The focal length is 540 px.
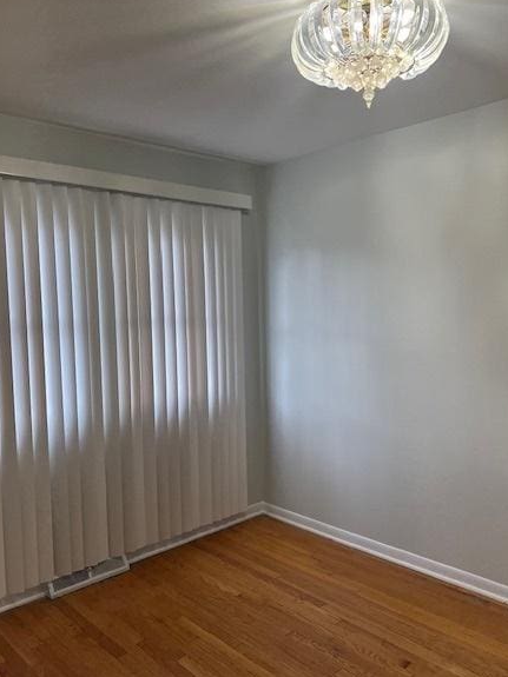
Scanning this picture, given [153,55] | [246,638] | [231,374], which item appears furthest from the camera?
[231,374]

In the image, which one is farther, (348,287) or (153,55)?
(348,287)

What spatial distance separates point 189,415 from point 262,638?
139cm

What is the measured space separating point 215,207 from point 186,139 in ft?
1.74

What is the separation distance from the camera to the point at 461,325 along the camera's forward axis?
2.78 m

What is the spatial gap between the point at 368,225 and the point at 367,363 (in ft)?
2.67

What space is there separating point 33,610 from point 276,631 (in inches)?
48.9

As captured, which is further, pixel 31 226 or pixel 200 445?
pixel 200 445

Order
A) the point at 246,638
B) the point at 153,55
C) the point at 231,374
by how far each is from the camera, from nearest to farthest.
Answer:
the point at 153,55, the point at 246,638, the point at 231,374

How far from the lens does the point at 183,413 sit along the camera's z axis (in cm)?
339

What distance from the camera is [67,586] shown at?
113 inches

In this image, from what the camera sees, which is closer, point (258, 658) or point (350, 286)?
point (258, 658)

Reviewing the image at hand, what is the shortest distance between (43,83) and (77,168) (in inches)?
24.2

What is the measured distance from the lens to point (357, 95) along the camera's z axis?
2.47m

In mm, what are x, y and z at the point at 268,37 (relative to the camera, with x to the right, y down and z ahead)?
(50, -1060, 1903)

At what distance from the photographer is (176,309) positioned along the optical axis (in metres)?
3.33

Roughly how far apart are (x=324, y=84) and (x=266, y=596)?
95.4 inches

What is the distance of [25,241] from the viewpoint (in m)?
2.69

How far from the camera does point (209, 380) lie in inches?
139

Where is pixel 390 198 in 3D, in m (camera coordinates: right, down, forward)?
(0.77, -0.79, 3.05)

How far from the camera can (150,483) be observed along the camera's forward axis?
3.24 m

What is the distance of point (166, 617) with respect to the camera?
2627 millimetres

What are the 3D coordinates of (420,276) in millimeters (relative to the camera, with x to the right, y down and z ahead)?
(908, -341, 2941)
